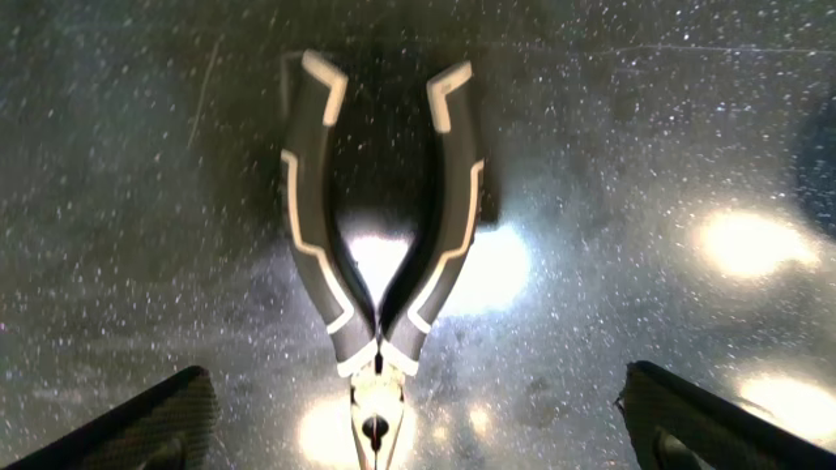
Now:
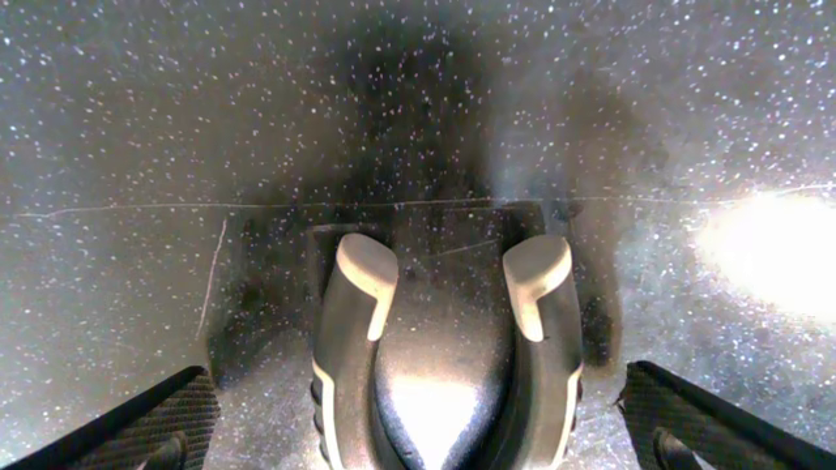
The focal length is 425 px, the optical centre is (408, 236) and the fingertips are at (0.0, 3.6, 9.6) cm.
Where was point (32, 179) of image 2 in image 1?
out of view
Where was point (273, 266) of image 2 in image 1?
[252, 86]
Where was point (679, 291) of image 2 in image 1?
[560, 126]
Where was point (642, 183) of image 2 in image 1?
[528, 34]
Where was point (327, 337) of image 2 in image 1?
[292, 128]
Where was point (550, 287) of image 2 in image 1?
[455, 85]
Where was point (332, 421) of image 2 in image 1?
[295, 198]
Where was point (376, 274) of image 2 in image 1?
[331, 71]
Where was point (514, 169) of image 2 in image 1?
[435, 15]
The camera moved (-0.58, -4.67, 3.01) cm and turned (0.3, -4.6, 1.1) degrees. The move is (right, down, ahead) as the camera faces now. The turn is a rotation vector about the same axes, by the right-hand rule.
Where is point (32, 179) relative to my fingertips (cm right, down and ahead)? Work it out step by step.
In image 1: out of view, so can't triangulate
Depth by eye ~ 8.1 cm
Right of the camera = (x - centre x) * depth / focal length = (32 - 408) * 8.1 / 425 = -7.2 cm
Down from the camera = (y - centre y) * depth / focal length = (179 - 236) * 8.1 / 425 = -1.1 cm
From the fingertips = (right, down, depth) - fingertips = (-7.2, -1.1, 8.1) - (0.0, 3.6, 9.6) = (-7.2, -4.7, -1.5) cm
Is that point where the fingertips would close? no
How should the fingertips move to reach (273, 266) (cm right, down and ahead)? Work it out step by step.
In image 1: (252, 86)
Lens distortion: small
Corrected for the turn = (252, 86) rotated by (-0.3, 4.6, -1.1) degrees = (287, 95)
Disparity in y = 95 - 266 = -171 px
Pixels from centre = 95 - 236 = -141 px
Depth = (focal length * move down - pixels from centre * move ahead) / disparity = (425 * (-4.67) - (-141) * 3.01) / (-171) = (-1984.75 - (-424.41)) / (-171) = -1560.34 / (-171) = 9.1 cm
Right of the camera = (x - centre x) * depth / focal length = (273 - 408) * 9.1 / 425 = -2.9 cm
Down from the camera = (y - centre y) * depth / focal length = (266 - 236) * 9.1 / 425 = 0.6 cm
From the fingertips = (right, down, depth) - fingertips = (-2.9, 0.6, 9.1) - (0.0, 3.6, 9.6) = (-2.9, -3.0, -0.5) cm
Is that point where the fingertips would close? no
